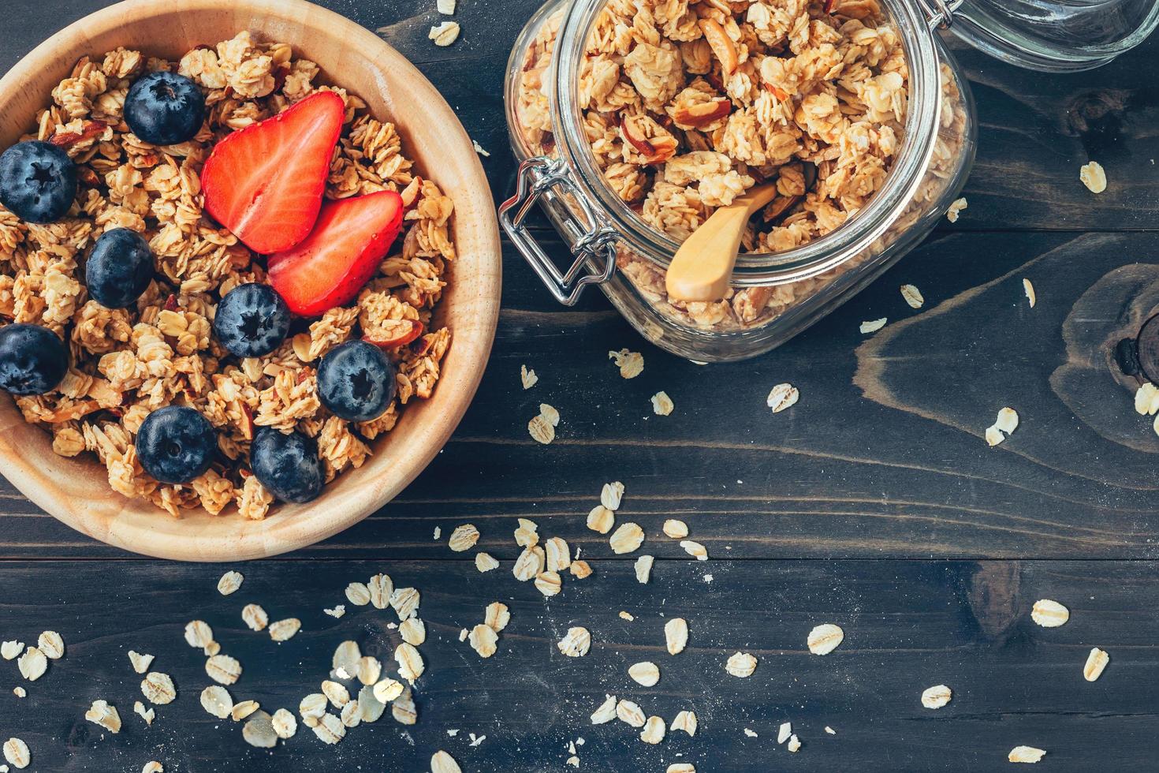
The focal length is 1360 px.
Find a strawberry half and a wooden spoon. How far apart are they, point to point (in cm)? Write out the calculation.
Strawberry half: pixel (275, 174), depth: about 27.9 cm
Wooden spoon: pixel (714, 249), depth: about 26.6 cm
Offset across the image: about 9.1 cm
Depth offset = 27.9 - 26.6 = 1.3 cm
Straight-line distance = sqrt(offset across the image^2 + depth offset^2) = sqrt(9.1^2 + 1.3^2) = 9.2 cm
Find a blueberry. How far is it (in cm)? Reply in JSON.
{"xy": [175, 444], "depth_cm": 27.2}
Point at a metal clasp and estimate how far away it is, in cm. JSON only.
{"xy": [575, 231], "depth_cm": 29.0}
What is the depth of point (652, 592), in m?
0.34
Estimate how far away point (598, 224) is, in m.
0.28
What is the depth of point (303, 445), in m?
0.28
